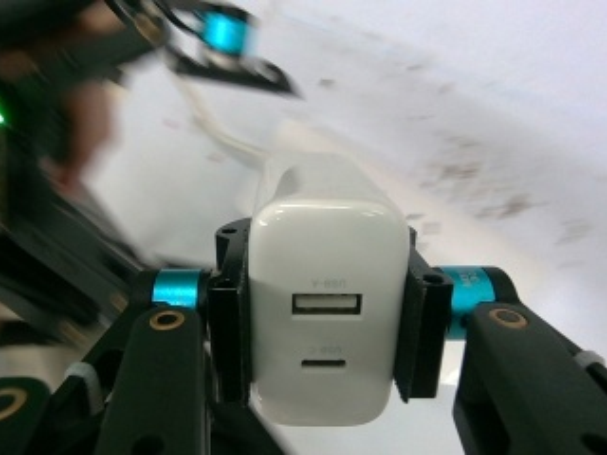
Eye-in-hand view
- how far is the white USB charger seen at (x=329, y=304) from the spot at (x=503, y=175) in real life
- about 8.7 inches
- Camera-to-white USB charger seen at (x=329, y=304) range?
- about 3.3 inches
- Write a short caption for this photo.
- A robotic gripper holds an object up close to the camera above a blurry background.
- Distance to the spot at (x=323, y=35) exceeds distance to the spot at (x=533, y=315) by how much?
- about 11.1 inches
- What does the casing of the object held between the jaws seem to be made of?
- It seems to be made of smooth, glossy plastic.
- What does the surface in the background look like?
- A whitish surface with dark smudges
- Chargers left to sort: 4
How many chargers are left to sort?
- There are 4 chargers left to sort.
